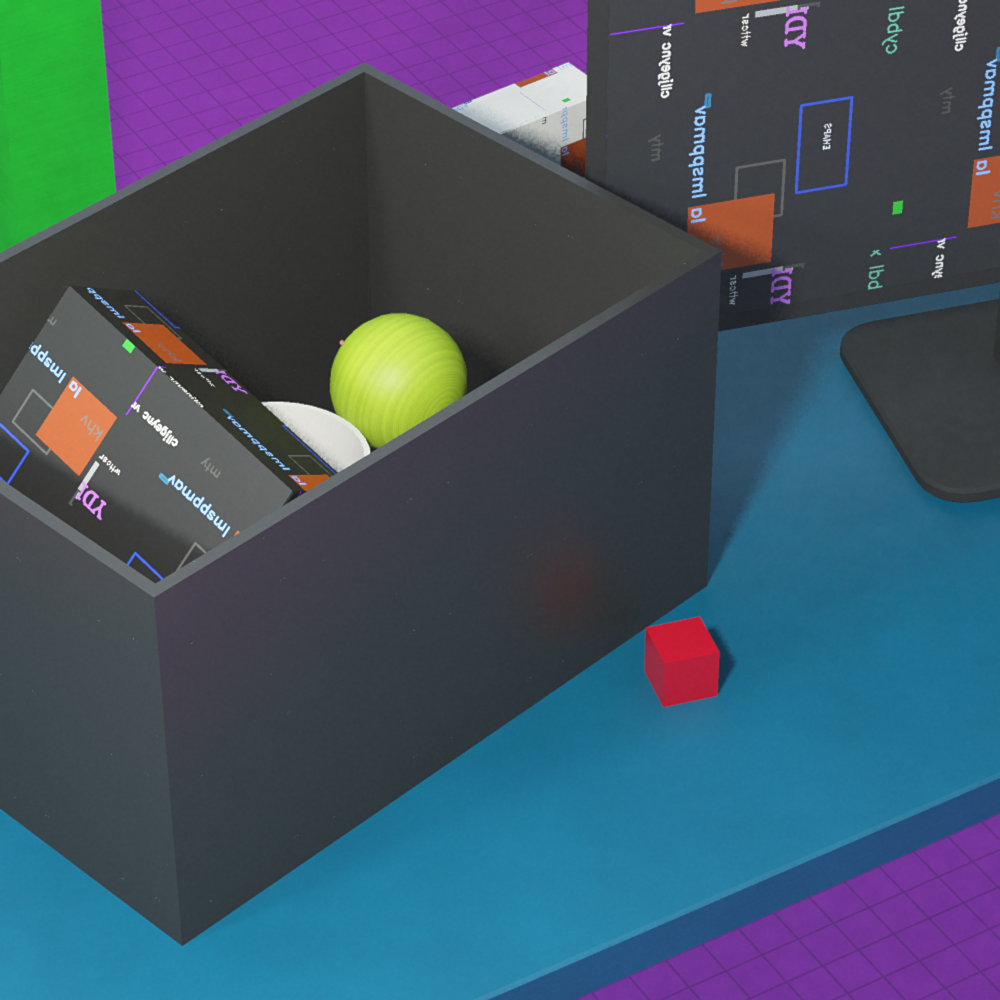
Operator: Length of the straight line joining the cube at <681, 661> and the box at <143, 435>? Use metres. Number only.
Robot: 0.33
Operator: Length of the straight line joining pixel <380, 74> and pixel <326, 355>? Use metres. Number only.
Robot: 0.18
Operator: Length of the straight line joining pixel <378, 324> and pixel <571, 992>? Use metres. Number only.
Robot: 0.35
